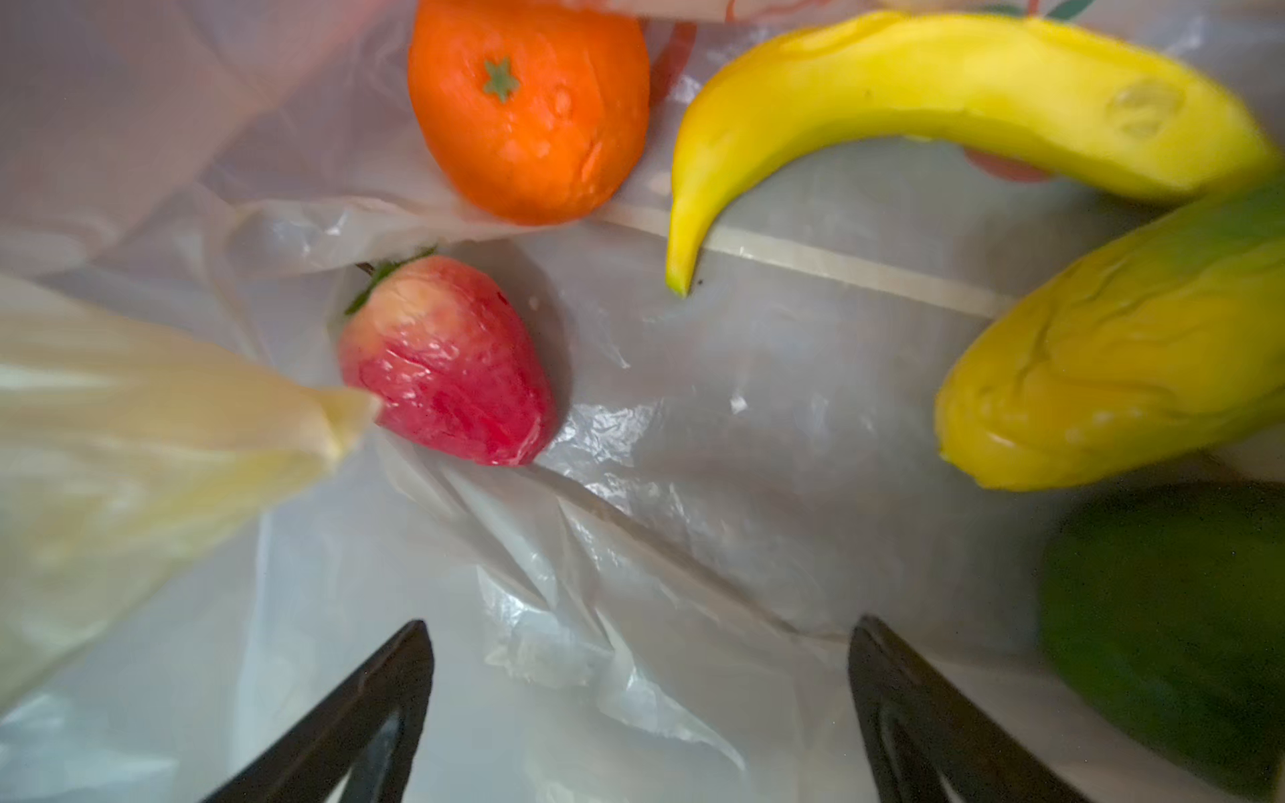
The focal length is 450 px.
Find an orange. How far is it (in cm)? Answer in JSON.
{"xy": [529, 76], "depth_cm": 13.1}
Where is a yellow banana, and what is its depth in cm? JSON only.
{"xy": [1033, 90], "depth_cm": 12.1}
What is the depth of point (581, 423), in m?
0.169
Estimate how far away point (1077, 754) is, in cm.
13.0
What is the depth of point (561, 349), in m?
0.172
